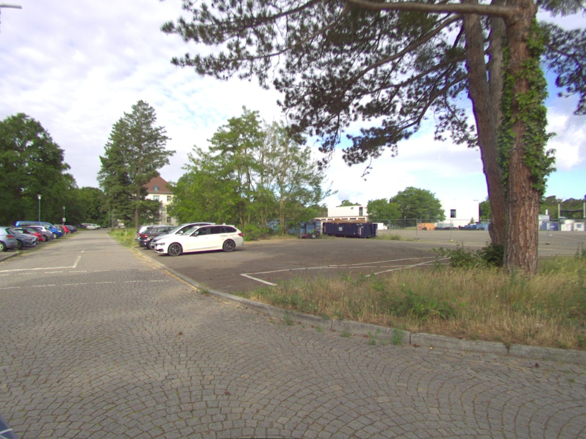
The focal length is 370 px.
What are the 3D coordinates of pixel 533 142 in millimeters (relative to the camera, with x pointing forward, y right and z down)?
(8312, 5166, -1613)

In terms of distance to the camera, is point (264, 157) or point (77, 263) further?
point (264, 157)

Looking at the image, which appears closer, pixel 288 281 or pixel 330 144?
pixel 288 281

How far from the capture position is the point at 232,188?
26053mm

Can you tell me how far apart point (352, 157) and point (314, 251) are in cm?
604

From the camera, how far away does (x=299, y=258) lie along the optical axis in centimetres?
1629

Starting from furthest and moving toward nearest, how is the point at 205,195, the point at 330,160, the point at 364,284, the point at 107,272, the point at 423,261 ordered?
the point at 205,195 > the point at 330,160 > the point at 423,261 > the point at 107,272 > the point at 364,284

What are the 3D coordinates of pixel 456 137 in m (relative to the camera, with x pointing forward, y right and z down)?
(15.55, 6.65, -3.29)

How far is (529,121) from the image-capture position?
8.29 metres

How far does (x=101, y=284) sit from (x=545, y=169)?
36.6ft

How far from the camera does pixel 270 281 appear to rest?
32.1 ft

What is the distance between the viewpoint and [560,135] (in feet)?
26.7

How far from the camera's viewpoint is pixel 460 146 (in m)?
16.1

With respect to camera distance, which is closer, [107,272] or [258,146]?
[107,272]

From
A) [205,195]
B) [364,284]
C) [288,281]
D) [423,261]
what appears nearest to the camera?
[364,284]

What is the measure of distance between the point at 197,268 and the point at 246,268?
197cm

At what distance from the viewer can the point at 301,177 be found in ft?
98.4

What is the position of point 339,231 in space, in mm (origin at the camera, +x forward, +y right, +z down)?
(40501, 5010, 1274)

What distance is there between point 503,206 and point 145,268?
12.2 meters

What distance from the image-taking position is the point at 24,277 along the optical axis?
10758mm

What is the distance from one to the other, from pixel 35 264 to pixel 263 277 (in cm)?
1088

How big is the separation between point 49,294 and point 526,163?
11.0 m

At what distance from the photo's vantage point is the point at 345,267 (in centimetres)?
1271
